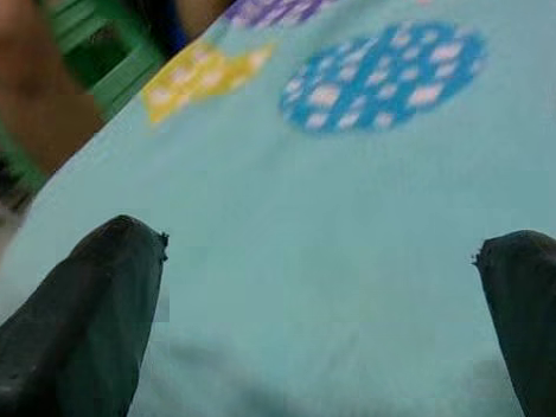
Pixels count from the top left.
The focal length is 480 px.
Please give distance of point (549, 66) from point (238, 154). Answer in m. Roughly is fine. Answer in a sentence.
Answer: Point (238, 154) lies at a distance from point (549, 66) of about 0.17 m.
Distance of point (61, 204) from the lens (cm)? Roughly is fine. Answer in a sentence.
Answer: From where the picture was taken, point (61, 204) is about 31 cm away.
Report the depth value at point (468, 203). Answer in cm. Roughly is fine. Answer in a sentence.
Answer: Seen from the camera, point (468, 203) lies at a depth of 19 cm.
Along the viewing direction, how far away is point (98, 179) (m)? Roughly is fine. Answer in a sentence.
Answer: Seen from the camera, point (98, 179) lies at a depth of 0.32 m.
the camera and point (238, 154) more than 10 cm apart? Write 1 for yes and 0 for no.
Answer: 1
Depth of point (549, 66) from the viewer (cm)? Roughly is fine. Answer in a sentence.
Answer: Point (549, 66) is at a depth of 24 cm.
